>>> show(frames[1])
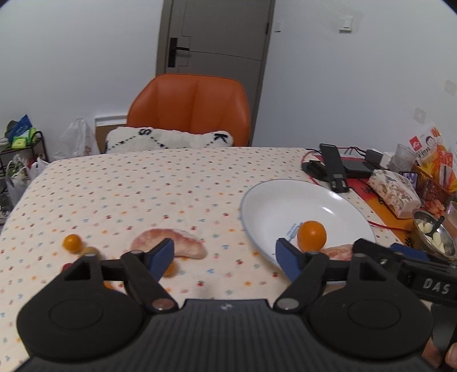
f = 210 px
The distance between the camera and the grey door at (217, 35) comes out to 129.7 cm.
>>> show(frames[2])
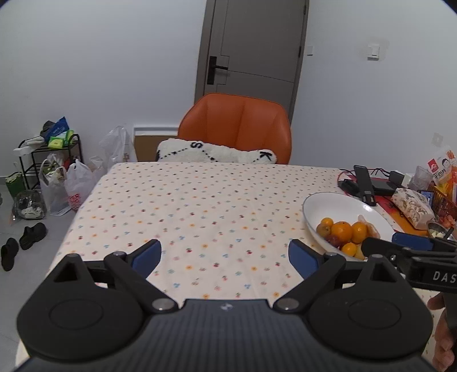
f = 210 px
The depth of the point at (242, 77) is 154.4 cm.
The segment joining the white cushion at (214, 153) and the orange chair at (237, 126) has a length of 18.2 cm.
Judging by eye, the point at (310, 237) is 34.6 cm from the camera.
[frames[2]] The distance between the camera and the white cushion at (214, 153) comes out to 80.7 cm.
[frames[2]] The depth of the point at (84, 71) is 121.4 cm.
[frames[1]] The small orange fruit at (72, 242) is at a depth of 20.5 cm.
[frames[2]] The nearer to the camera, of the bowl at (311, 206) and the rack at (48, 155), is the bowl.
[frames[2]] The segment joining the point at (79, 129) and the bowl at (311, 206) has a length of 185.2 cm.
